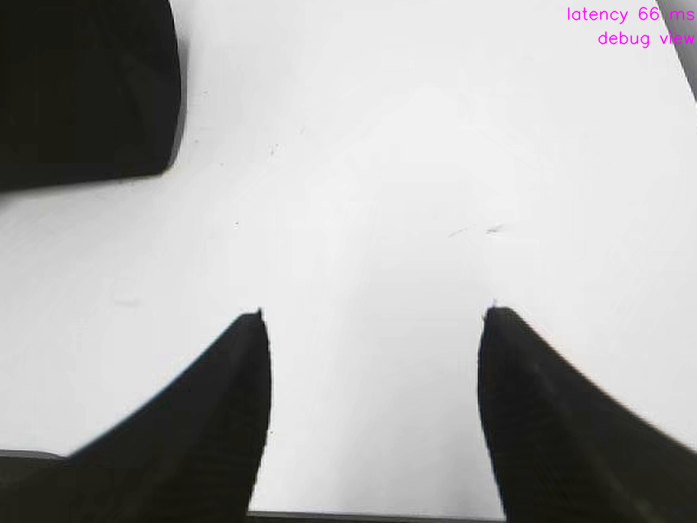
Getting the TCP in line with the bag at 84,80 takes 6.5 in left and 0.6 in up.
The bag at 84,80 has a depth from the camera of 13.4 in.
